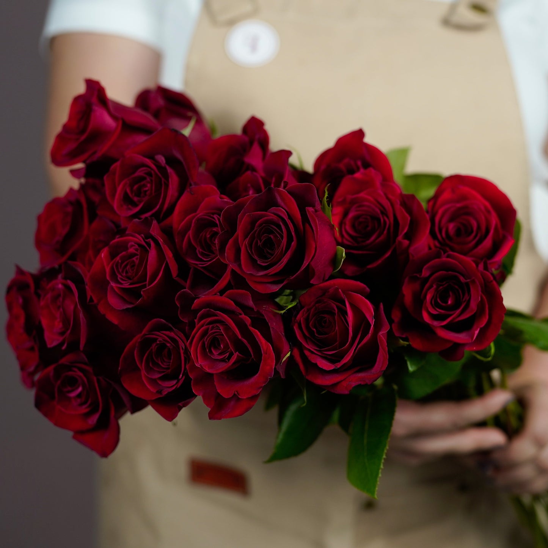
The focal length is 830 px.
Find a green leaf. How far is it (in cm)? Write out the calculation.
Position in the image: (370, 439)
Endpoints: (360, 490), (385, 386)
Span in the image = √((385 - 360)² + (490 - 386)²) = 107 px
Actual span ≈ 6.8 cm
Distance from the camera = focal length × actual span / span in the image = 830 × 6.8 / 107 = 52.7 cm
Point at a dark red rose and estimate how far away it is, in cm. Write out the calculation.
Position in the image: (231, 348)
Endpoints: (228, 291), (236, 415)
Span in the image = √((236 - 228)² + (415 - 291)²) = 124 px
Actual span ≈ 6.8 cm
Distance from the camera = focal length × actual span / span in the image = 830 × 6.8 / 124 = 45.5 cm
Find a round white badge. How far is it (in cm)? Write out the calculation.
Position in the image: (252, 43)
Endpoints: (225, 46), (279, 40)
Span in the image = √((279 - 225)² + (46 - 40)²) = 54 px
Actual span ≈ 4.7 cm
Distance from the camera = focal length × actual span / span in the image = 830 × 4.7 / 54 = 72.2 cm
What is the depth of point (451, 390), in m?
0.653
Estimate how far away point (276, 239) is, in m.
0.457
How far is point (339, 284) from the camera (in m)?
0.471
